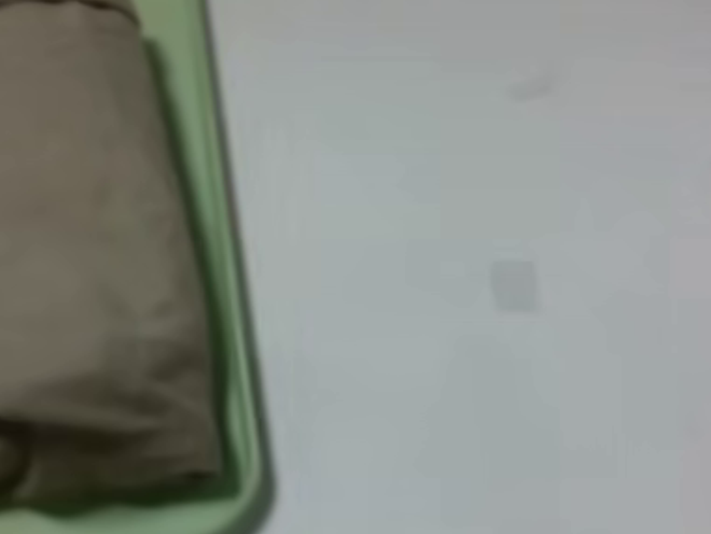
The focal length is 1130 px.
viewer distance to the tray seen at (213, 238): 51.6 cm
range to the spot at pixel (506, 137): 57.8 cm
